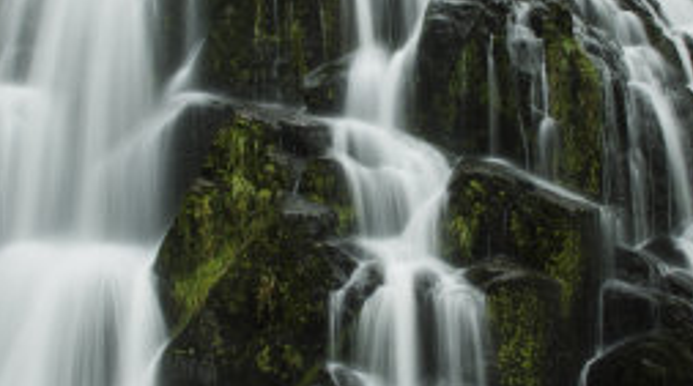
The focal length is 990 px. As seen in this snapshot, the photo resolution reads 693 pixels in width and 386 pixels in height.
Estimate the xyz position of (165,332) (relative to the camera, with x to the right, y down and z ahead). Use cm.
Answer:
(-155, 120, 905)

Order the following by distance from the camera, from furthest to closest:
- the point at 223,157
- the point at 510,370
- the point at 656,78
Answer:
the point at 656,78, the point at 223,157, the point at 510,370

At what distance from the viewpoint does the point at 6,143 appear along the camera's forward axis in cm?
1147

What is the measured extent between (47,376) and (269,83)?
4599mm

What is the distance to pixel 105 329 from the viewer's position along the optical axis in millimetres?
9197

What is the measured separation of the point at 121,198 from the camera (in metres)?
10.9

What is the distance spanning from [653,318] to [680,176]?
3056 mm

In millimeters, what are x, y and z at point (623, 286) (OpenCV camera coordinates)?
(2548, 856, 8958)

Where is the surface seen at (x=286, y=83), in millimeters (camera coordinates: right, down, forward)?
(-722, -1361, 12251)

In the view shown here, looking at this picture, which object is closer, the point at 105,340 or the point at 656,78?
the point at 105,340

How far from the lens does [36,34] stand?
1371 centimetres

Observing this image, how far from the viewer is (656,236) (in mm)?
10802

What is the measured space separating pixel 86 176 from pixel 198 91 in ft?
5.81

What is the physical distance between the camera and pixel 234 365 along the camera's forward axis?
8.26 meters

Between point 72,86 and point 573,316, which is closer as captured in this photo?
point 573,316

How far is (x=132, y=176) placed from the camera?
1090 centimetres

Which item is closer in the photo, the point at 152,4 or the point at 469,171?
the point at 469,171

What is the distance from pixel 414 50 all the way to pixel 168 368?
4857mm

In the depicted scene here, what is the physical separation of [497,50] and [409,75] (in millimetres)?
1066

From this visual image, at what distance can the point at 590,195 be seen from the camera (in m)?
10.7

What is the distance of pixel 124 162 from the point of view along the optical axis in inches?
433

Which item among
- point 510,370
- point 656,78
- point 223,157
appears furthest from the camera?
point 656,78

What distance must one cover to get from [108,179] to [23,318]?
1.91 m
